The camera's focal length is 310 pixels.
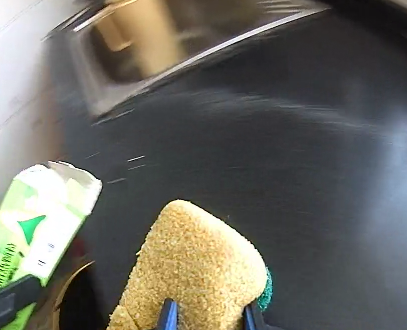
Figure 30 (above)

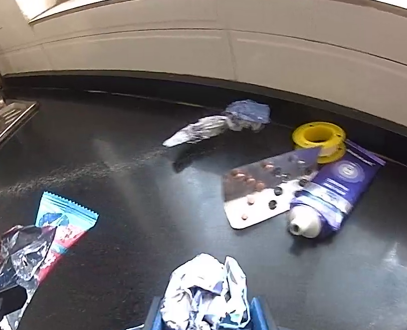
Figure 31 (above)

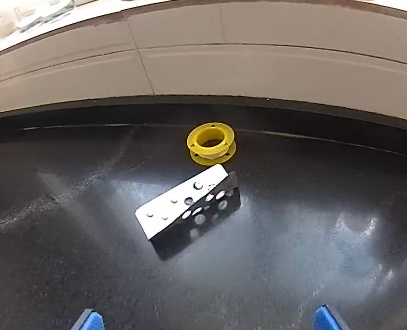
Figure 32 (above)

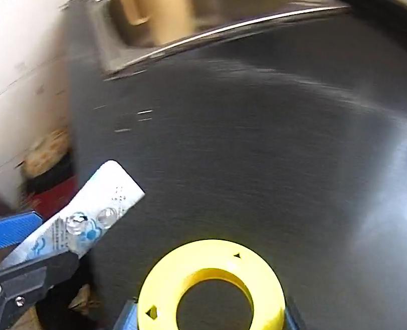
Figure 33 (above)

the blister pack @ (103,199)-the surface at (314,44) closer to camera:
The blister pack @ (103,199).
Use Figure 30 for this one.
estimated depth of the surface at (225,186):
0.280 m.
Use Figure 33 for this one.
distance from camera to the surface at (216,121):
0.302 m.
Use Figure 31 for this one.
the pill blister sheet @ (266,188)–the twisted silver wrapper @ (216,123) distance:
0.108 m.
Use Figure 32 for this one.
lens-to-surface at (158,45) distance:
0.355 m.
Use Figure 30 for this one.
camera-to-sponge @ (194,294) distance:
0.110 m.
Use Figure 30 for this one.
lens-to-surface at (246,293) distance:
0.105 m.
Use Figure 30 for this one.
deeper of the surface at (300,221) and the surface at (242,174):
The surface at (242,174).
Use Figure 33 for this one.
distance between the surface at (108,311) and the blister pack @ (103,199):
0.091 m.
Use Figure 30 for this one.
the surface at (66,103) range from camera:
0.481 m.
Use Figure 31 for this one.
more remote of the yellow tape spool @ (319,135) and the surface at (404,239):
The yellow tape spool @ (319,135).
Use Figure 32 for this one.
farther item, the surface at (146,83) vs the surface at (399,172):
The surface at (146,83).
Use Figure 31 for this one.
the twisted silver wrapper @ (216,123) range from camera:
0.361 m.
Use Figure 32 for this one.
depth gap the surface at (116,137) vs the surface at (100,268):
0.143 m.
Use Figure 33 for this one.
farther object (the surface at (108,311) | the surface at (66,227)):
The surface at (108,311).
